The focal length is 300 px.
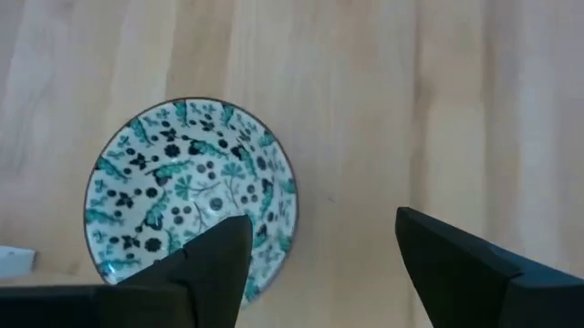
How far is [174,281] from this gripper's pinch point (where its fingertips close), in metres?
0.061

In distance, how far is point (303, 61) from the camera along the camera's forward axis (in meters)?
0.222

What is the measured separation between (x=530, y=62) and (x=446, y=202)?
0.384 ft

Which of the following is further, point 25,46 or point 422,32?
point 25,46

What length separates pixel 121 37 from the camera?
9.48 inches

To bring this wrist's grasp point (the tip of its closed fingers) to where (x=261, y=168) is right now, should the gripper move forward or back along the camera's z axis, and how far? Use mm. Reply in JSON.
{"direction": "forward", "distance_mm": 79}

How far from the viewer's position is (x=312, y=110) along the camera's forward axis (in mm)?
215

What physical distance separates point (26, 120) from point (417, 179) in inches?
12.04

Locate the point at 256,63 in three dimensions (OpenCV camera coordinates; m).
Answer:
(-0.029, -0.079, 0.225)

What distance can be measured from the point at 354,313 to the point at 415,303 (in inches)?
1.56

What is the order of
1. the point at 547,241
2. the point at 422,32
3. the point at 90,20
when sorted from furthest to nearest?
the point at 90,20 → the point at 422,32 → the point at 547,241

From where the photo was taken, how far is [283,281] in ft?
0.649

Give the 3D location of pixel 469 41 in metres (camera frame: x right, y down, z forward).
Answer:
(0.127, -0.091, 0.212)

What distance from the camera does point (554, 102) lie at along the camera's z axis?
19.9cm

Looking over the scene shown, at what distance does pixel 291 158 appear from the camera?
0.692ft

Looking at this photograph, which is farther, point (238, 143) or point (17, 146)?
point (17, 146)

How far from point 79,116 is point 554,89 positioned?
35.1 centimetres

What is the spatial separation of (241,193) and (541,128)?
20.7cm

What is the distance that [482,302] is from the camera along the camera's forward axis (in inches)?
2.53

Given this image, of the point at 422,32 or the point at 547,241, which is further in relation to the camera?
the point at 422,32

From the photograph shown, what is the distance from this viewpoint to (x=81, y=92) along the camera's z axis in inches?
9.30

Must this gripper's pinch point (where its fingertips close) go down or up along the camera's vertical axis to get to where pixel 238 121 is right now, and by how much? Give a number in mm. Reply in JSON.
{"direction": "up", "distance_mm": 44}

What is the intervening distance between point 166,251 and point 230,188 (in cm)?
5.6

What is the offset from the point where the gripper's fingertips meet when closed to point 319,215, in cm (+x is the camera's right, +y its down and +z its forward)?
(0.7, 1.4, 9.3)

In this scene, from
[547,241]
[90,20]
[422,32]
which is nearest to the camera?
[547,241]

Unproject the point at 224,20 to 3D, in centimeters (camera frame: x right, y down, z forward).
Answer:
(-5.5, -11.7, 23.4)

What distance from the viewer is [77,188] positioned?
223 mm
